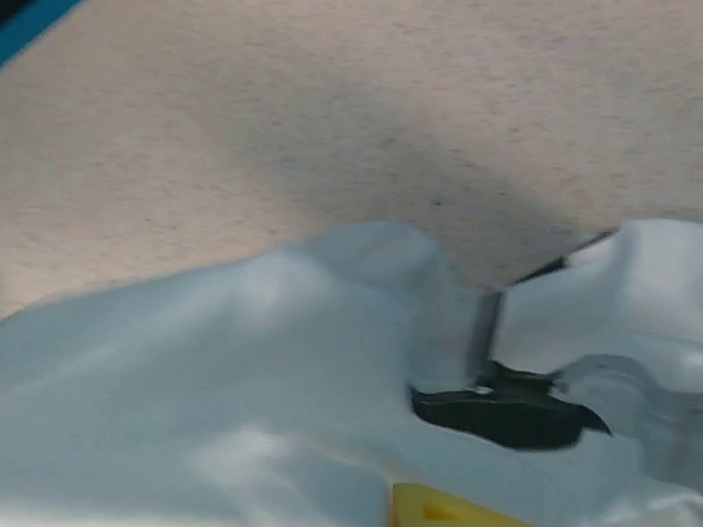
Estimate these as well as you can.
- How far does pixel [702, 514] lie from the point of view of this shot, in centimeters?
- ~20.7cm
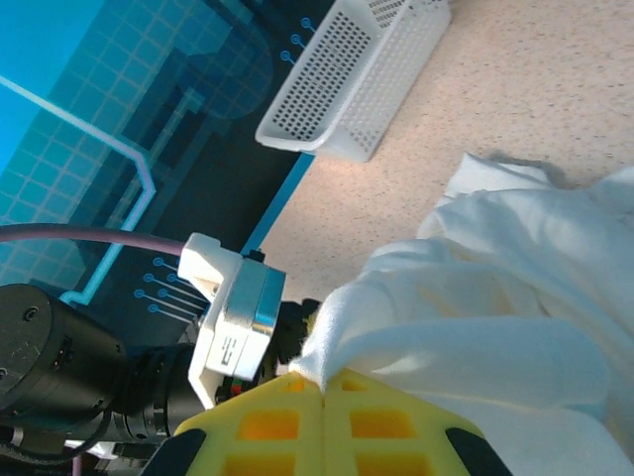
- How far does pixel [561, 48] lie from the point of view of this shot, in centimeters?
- ~42.7cm
